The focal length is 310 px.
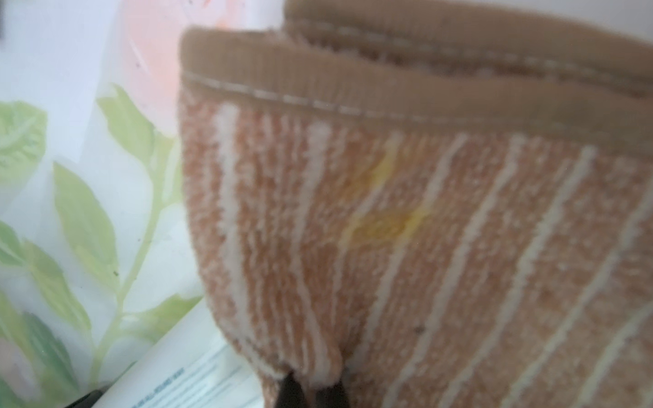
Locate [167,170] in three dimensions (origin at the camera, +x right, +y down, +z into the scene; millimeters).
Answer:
(-56, -11, 104)

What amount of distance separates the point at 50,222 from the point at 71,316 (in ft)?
0.146

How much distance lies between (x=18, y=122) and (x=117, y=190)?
0.149 ft

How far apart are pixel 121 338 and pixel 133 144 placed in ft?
0.284

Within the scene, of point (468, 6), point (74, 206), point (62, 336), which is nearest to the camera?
point (468, 6)

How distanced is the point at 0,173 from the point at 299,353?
14.0cm

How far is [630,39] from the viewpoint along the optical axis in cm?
6.9

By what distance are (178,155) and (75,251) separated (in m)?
0.068

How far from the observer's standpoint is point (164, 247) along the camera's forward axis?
11.5 centimetres

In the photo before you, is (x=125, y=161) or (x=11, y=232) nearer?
(x=125, y=161)

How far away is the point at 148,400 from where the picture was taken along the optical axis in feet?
0.393

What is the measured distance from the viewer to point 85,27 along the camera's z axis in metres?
0.092

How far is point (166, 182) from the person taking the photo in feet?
0.347

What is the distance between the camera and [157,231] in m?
0.113

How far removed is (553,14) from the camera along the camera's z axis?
7.0cm

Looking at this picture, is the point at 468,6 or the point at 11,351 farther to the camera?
the point at 11,351

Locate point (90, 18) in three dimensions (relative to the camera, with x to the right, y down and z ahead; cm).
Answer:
(-7.5, -5.5, 9.1)

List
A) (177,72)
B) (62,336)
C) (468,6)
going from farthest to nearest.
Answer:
(62,336) → (177,72) → (468,6)

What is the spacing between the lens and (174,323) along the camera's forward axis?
0.128 meters

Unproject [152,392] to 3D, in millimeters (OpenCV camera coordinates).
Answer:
(-68, 68, 119)

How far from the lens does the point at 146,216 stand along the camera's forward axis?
0.112 meters

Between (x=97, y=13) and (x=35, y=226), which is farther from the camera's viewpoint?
(x=35, y=226)

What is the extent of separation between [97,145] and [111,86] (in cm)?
2.2
